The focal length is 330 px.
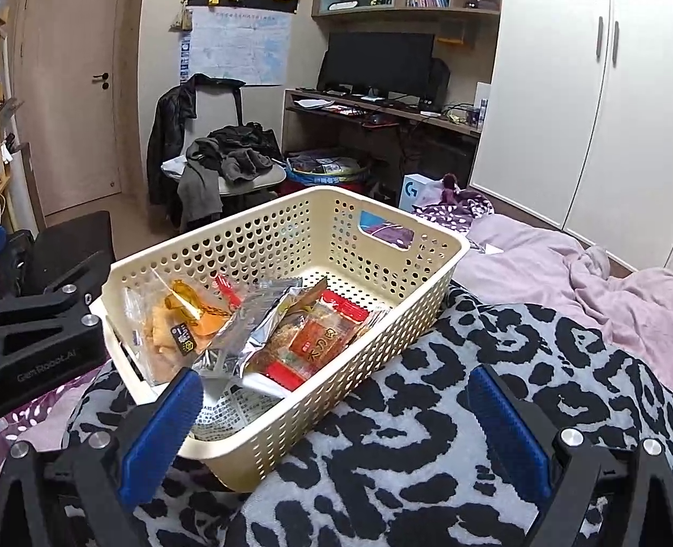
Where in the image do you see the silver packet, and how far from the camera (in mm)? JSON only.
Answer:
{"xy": [251, 328], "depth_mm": 199}

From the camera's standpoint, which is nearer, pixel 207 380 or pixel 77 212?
pixel 207 380

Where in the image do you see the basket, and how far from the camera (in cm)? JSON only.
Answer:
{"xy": [391, 317], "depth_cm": 19.9}

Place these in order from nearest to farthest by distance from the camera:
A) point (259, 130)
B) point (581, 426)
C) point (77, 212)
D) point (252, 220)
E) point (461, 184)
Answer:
point (581, 426), point (252, 220), point (461, 184), point (259, 130), point (77, 212)

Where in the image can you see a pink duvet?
(659, 307)

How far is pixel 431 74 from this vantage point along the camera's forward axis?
143.8 centimetres

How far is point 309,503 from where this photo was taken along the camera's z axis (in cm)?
13.9

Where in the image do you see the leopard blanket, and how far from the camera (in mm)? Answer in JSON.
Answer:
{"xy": [444, 457], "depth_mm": 167}

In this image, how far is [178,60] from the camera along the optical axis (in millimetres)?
1475

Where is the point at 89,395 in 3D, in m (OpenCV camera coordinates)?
(-0.243, 0.120, 0.242)

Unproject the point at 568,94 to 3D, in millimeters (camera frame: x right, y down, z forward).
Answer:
(828, -638, 833)

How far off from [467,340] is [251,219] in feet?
0.751

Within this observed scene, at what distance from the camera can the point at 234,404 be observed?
0.582 ft

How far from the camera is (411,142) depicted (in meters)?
1.593

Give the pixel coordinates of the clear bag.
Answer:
(171, 323)

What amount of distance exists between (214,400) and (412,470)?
0.401 ft

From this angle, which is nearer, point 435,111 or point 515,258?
point 515,258

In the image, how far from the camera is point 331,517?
133mm

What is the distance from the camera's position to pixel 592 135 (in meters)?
0.824

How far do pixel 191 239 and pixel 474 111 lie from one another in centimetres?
145.8

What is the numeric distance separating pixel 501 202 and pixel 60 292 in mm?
1388

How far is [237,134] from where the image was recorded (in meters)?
1.395
